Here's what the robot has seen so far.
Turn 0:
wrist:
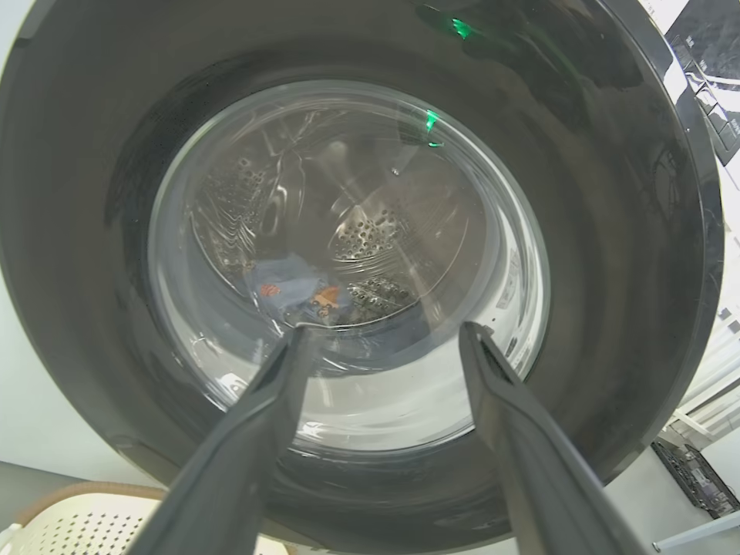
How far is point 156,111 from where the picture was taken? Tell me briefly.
231 mm.

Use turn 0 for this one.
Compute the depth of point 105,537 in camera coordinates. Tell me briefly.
418 mm, roughly.

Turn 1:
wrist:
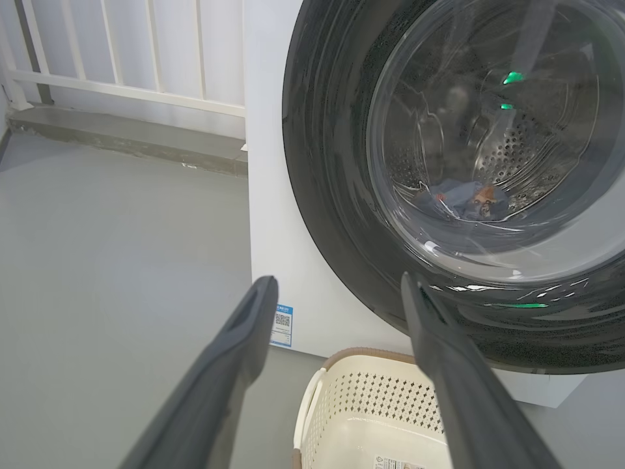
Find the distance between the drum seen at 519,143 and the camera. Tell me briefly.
Roughly 358 mm from the viewpoint.

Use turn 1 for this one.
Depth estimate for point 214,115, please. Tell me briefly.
Its depth is about 1181 mm.

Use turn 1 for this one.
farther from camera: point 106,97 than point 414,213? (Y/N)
Y

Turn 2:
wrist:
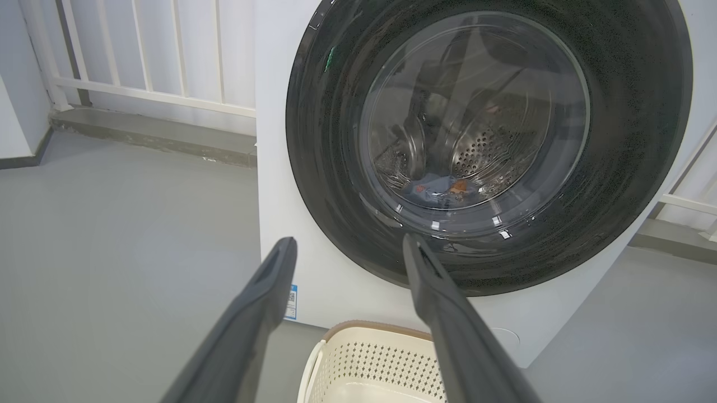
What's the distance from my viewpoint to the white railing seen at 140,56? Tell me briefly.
Roughly 1017 mm from the viewpoint.

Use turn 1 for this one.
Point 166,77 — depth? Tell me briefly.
Roughly 1099 mm.

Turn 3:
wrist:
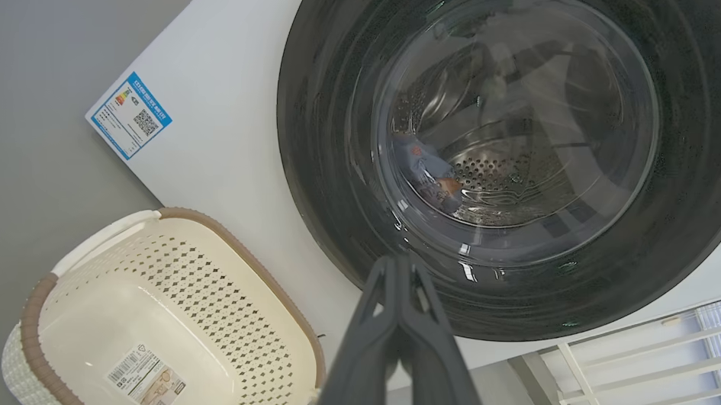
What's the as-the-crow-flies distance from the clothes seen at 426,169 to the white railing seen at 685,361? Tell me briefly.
1396 mm or so.

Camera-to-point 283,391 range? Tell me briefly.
479 mm from the camera.

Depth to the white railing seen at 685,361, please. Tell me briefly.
Maybe 1154 mm.

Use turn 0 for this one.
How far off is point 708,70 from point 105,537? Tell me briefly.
They're about 726 mm apart.

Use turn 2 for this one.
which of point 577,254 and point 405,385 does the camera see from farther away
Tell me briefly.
Point 405,385 is the more distant one.

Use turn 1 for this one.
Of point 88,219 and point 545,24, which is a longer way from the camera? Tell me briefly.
Looks like point 88,219.

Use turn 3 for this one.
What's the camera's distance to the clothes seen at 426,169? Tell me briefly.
Approximately 480 mm.

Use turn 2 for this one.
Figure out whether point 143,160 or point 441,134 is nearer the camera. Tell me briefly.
Point 441,134, by the look of it.

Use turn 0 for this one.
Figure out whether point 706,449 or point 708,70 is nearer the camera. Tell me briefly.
Looks like point 708,70.

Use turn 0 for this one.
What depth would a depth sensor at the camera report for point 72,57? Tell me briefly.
About 198 mm from the camera.

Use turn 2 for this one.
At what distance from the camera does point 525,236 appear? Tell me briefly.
About 380 mm from the camera.

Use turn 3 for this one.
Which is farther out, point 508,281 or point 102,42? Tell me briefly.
Farther: point 102,42

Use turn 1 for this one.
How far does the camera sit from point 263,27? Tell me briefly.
I'd say 337 mm.

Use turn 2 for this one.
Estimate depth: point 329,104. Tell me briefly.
It's about 343 mm away.

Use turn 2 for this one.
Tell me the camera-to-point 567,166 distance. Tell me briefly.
It's 355 mm away.

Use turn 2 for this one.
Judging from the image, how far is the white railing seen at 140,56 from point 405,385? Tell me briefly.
The distance is about 1387 mm.

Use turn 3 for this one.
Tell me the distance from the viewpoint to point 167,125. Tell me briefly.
The camera is 478 mm from point 167,125.

